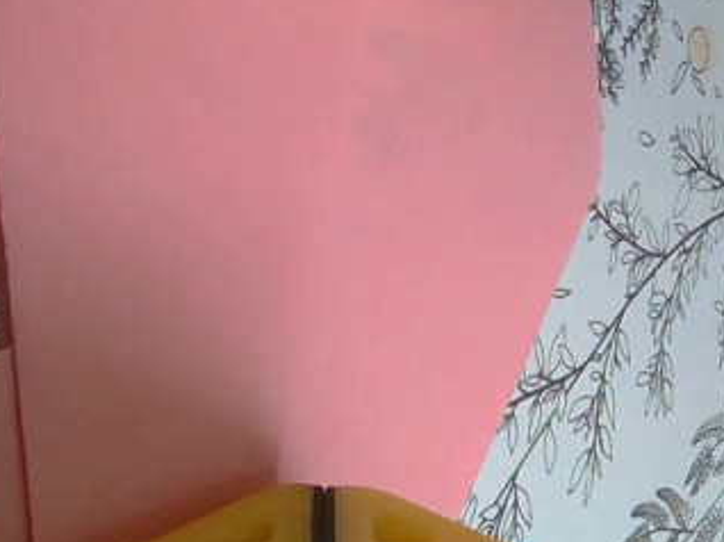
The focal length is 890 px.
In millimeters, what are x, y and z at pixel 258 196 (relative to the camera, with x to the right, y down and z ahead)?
(-11, -8, 93)

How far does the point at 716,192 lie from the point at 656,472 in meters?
0.056

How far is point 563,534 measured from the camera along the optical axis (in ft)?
0.471

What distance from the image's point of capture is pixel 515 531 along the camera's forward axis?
0.439ft

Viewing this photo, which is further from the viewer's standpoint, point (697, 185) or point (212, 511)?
point (697, 185)

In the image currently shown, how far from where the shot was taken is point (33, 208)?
0.074 metres

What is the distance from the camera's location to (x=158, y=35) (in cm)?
8.2

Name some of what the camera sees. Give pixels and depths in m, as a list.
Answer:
- paper (251, 117): 0.092 m

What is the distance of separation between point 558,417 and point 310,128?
6.8 cm

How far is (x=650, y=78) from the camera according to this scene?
6.20 inches

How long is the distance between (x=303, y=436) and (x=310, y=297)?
16 mm

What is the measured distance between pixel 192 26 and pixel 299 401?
0.138 ft

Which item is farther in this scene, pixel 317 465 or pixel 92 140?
pixel 317 465

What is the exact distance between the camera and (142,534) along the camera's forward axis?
0.280 feet

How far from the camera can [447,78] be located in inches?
4.55

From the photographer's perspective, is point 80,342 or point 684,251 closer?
point 80,342

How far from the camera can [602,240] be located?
0.148m

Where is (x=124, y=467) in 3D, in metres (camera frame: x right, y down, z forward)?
(-0.022, 0.018, 0.083)
